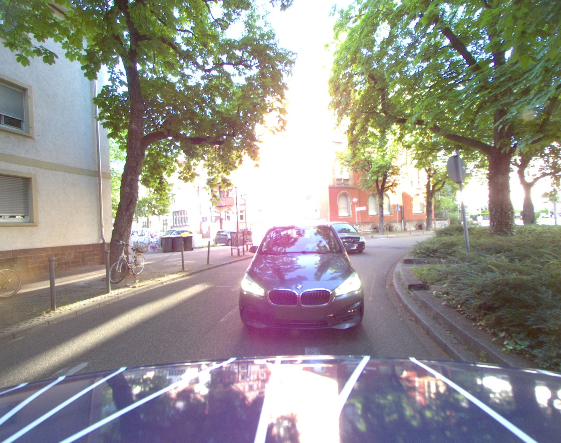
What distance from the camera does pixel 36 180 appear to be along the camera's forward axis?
29.5 feet

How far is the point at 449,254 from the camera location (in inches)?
330

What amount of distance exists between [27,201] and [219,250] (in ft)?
35.5

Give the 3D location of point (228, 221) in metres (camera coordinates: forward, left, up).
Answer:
(42.89, 8.47, -0.09)

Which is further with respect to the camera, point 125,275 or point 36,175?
point 36,175

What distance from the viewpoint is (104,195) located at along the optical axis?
1124cm

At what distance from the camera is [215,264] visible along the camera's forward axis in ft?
37.2

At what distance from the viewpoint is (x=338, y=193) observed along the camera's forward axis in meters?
27.3

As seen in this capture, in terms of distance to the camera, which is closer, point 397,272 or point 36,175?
point 397,272

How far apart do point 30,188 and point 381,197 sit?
2531cm

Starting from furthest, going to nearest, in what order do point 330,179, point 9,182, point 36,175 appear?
1. point 330,179
2. point 36,175
3. point 9,182

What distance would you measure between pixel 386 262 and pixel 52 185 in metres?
12.9

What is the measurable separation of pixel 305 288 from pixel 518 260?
3574 mm

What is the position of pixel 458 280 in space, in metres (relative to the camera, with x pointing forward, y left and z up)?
(3.82, -2.64, -0.87)

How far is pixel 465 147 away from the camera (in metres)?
11.7

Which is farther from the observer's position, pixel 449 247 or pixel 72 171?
pixel 72 171

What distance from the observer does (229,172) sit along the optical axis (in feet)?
36.1

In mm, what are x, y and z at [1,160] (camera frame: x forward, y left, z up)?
(8132, 8696, 1889)

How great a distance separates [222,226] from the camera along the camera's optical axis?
43.7m

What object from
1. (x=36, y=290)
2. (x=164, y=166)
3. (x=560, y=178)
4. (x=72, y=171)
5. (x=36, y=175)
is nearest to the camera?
(x=36, y=290)

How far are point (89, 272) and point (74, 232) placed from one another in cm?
170

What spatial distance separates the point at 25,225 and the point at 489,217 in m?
17.0

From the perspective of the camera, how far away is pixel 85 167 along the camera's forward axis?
418 inches
